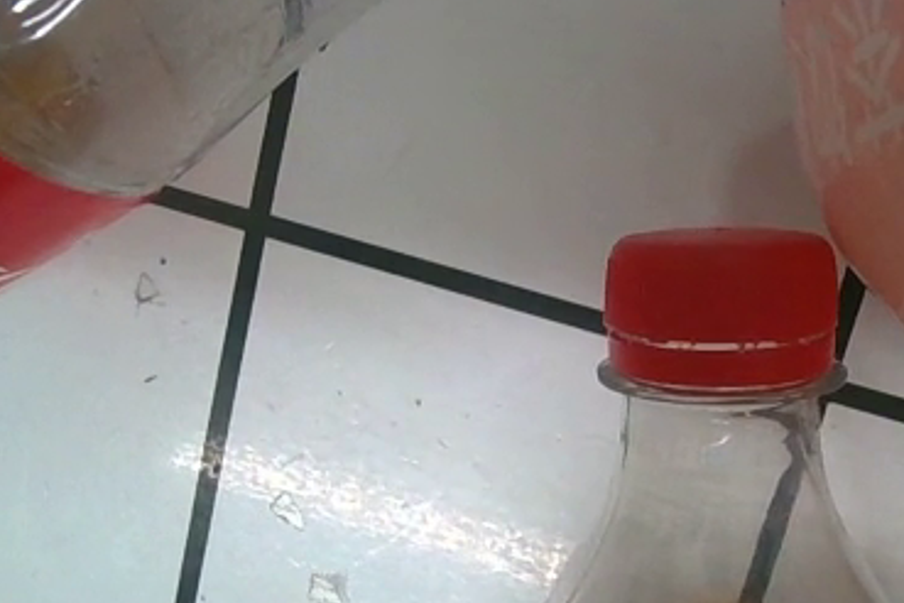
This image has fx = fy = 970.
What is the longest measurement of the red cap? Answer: Probably 1.2 inches.
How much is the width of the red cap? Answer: 0.8 inches or so.
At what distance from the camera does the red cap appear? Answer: Depth: 4.6 inches.
